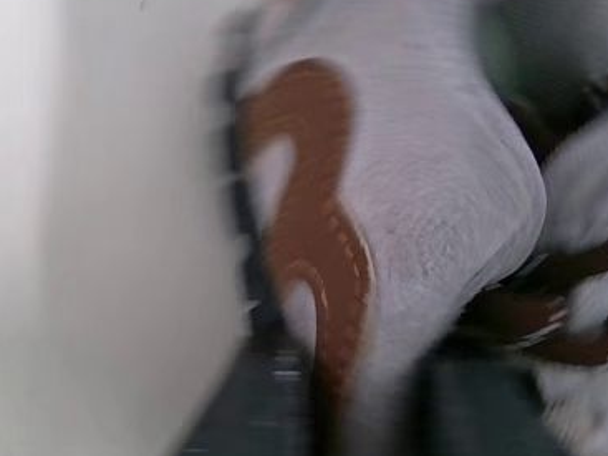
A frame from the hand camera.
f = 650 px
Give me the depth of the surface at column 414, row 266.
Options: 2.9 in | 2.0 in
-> 2.9 in
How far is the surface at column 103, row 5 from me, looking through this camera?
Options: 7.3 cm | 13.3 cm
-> 13.3 cm
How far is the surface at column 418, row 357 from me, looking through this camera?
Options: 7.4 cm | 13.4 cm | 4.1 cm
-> 7.4 cm
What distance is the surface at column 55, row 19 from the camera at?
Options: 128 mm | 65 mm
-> 128 mm
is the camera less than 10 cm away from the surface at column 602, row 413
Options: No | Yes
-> Yes
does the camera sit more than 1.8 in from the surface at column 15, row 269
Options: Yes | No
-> Yes
